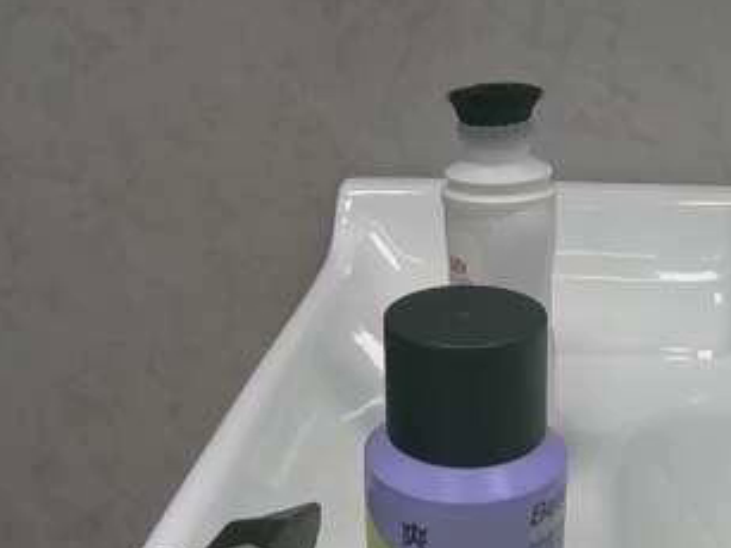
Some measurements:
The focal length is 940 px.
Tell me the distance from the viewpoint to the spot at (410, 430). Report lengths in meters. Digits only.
0.185
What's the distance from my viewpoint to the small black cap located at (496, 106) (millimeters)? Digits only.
307
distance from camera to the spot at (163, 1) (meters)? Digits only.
0.531
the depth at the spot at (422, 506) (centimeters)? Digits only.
18.1
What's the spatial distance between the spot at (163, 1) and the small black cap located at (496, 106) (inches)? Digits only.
11.2
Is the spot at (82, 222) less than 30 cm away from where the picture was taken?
no
